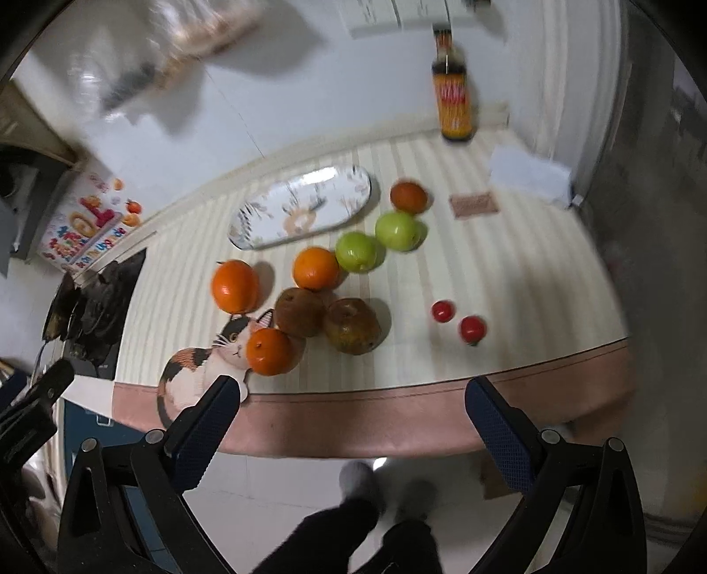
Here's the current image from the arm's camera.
Camera distance of the empty oval patterned plate @ <305, 212>? approximately 45.3 cm
need distance the sauce bottle @ <454, 104> to the empty oval patterned plate @ <305, 212> approximately 33.4 cm
For this image, determine the depth of the reddish fruit @ <408, 197>. approximately 35.6 cm
Could you estimate how far the sauce bottle @ <454, 104> is from the camera? approximately 36.2 cm
The spot at <130, 224> vs the small card @ <474, 204>: is the first one farther from the camera? Reply YES or NO. YES
